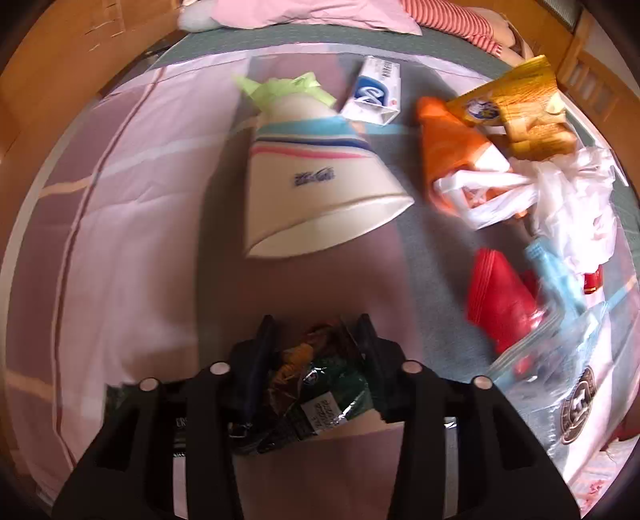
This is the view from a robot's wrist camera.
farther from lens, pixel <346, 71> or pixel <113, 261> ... pixel <346, 71>
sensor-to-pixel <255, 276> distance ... 12.9 centimetres
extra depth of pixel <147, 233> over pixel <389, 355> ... 5.0 centimetres
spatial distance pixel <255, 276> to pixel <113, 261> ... 10.8 centimetres
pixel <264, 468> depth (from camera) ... 9.0 centimetres
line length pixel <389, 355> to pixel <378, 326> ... 3.5 centimetres
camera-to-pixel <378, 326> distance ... 12.1 centimetres
